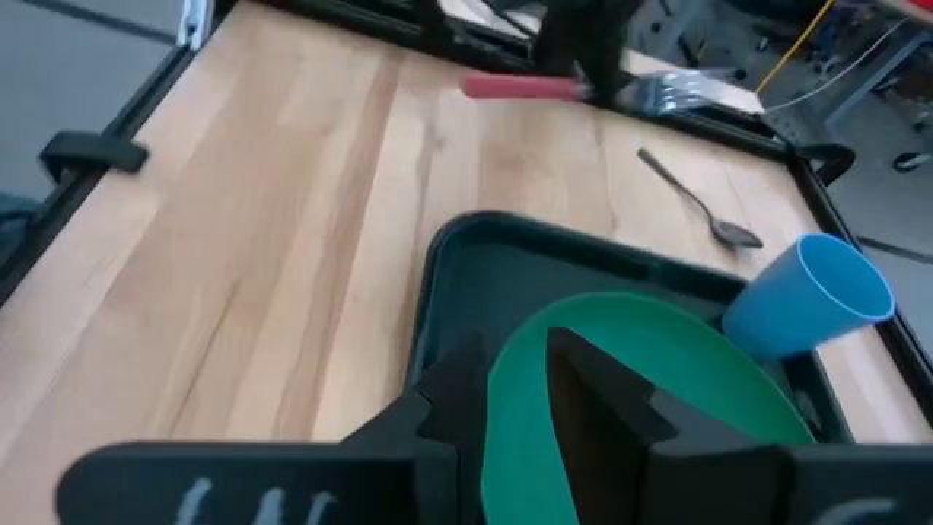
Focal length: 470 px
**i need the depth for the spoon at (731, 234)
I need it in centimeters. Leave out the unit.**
49.2

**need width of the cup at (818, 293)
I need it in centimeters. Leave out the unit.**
7.4

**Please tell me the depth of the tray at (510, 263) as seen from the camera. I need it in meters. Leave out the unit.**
0.388

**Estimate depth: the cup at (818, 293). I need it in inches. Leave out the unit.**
13.0

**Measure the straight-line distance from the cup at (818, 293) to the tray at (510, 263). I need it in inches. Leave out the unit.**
8.7

